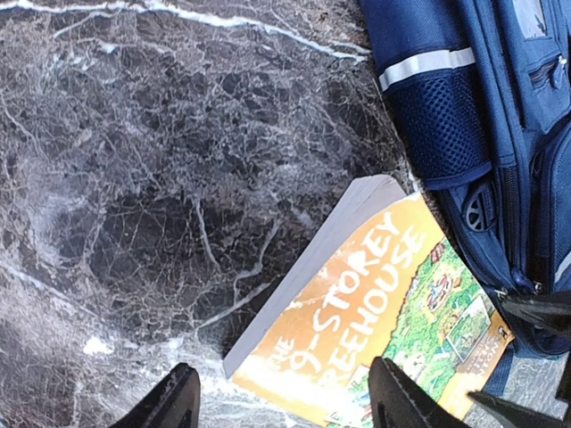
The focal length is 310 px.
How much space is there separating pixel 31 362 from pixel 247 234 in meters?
0.148

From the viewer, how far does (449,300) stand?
16.7 centimetres

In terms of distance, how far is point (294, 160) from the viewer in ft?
0.552

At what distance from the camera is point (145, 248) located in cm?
14.4

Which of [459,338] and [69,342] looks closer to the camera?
[69,342]

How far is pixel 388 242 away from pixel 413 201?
24 mm

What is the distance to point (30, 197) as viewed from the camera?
0.410ft

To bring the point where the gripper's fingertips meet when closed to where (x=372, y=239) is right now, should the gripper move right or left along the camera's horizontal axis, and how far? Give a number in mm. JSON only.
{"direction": "right", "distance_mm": 43}

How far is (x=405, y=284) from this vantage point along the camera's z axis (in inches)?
6.11

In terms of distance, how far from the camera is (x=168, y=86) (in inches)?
5.85

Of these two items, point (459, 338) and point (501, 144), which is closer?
point (501, 144)

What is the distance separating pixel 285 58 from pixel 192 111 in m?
0.066

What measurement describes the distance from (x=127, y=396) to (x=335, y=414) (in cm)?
11.7

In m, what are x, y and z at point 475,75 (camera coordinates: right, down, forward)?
(0.121, -0.086, 0.148)

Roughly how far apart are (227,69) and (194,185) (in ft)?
0.225

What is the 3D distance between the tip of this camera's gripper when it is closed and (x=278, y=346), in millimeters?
46

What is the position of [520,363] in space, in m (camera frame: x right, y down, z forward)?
(0.276, 0.168, 0.242)

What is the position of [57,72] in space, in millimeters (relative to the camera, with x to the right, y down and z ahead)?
(-125, -81, 129)

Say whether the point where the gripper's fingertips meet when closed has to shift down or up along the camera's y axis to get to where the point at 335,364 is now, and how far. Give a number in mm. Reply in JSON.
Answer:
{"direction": "down", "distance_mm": 24}

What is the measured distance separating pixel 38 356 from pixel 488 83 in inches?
11.67

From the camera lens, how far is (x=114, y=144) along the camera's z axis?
5.51 inches

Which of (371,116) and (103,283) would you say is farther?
(371,116)

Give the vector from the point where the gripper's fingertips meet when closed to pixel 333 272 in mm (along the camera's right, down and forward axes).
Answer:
(24, -27, 49)

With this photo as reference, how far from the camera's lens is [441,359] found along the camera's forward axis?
0.170m

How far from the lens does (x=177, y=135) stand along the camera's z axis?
15.0 cm
